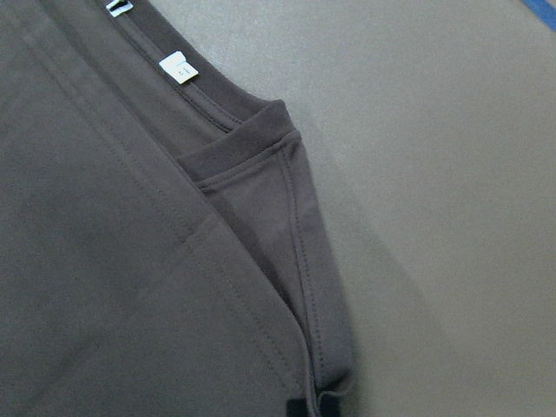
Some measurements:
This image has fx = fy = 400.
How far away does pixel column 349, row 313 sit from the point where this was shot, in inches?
around 7 in
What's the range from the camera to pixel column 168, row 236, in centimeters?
around 20 cm
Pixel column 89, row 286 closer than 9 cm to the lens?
no
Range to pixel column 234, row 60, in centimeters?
around 22 cm
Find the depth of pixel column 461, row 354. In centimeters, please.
around 18 cm
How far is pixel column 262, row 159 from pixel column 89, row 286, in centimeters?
around 11 cm
